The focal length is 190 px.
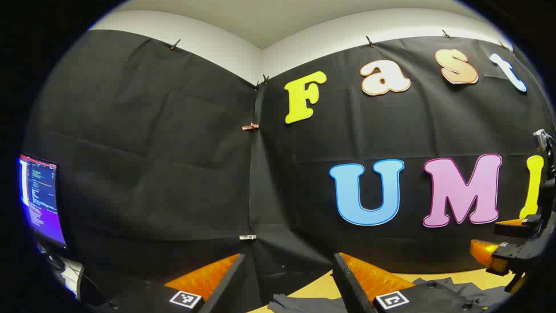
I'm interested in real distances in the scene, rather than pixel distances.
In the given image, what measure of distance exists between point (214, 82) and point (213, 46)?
544 mm

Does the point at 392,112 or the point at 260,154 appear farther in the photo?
the point at 260,154

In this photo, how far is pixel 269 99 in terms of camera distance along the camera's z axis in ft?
3.963

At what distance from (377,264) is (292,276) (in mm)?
485

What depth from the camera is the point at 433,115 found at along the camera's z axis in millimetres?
519

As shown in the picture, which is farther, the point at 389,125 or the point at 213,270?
the point at 389,125

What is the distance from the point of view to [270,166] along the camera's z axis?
107.3 cm

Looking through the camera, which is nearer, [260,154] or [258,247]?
[258,247]

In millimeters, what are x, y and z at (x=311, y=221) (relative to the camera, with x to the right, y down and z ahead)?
(170, 373, 856)

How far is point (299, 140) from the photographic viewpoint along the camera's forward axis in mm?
956

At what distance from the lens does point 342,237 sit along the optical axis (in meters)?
0.747

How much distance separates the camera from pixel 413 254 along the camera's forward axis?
50.8 cm

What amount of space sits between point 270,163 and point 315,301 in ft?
2.794

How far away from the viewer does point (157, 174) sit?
2.179 ft

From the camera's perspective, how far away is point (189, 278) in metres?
0.080

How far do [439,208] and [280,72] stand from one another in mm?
1424

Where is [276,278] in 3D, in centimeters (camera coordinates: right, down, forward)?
(-2.2, 75.9, 80.0)

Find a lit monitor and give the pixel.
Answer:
[41,199]
